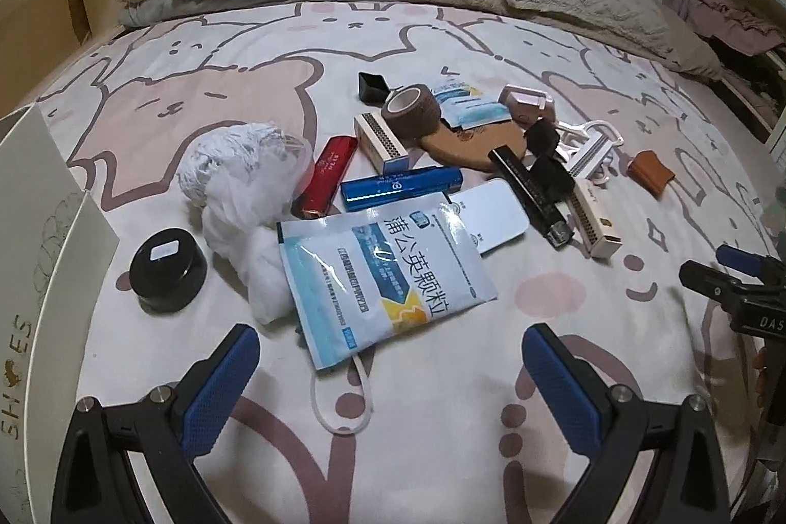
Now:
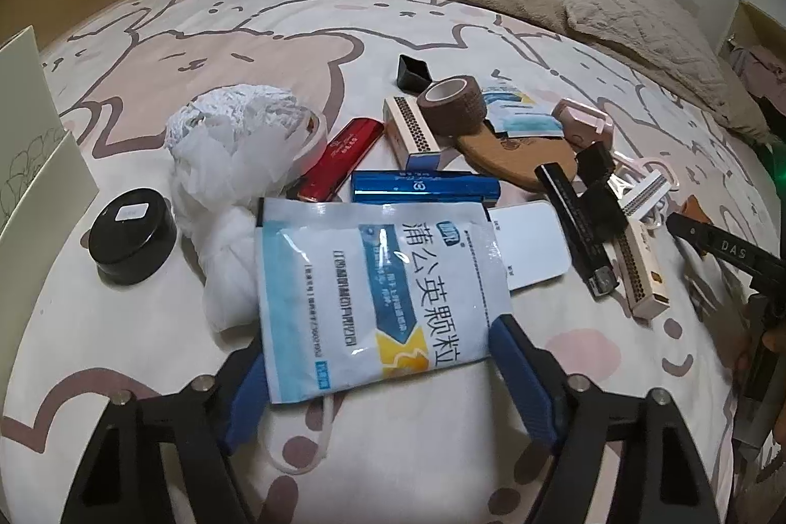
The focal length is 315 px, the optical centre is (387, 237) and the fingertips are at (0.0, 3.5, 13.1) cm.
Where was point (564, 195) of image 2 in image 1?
[515, 171]
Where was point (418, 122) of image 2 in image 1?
[385, 133]
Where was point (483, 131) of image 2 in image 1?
[441, 129]
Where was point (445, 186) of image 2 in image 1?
[416, 182]
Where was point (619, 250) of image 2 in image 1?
[571, 205]
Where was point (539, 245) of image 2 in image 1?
[501, 213]
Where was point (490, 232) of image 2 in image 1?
[454, 212]
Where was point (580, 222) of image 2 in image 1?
[532, 189]
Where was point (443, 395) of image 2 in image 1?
[446, 339]
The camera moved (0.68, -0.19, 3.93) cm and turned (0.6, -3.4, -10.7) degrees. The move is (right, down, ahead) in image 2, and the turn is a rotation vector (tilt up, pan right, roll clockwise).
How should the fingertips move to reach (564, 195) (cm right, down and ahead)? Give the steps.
Match in image 1: (515, 171)
Lens distortion: too large to triangulate
Depth by eye ≈ 15.2 cm
Right of the camera ≈ 9.7 cm
Down from the camera ≈ -2.3 cm
From the fingertips = (right, down, depth) − fingertips = (9.7, -2.3, 15.2) − (0.0, 3.5, 13.1) = (9.7, -5.8, 2.1) cm
Would closing now pinch that exact spot? no
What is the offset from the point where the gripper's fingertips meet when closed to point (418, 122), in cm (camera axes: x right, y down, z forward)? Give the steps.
Match in image 1: (385, 133)
Lens distortion: too large to triangulate
Depth by eye ≈ 17.6 cm
Right of the camera ≈ 1.8 cm
Down from the camera ≈ -6.7 cm
From the fingertips = (right, down, depth) − fingertips = (1.8, -6.7, 17.6) − (0.0, 3.5, 13.1) = (1.8, -10.2, 4.5) cm
Would closing now pinch that exact spot? no
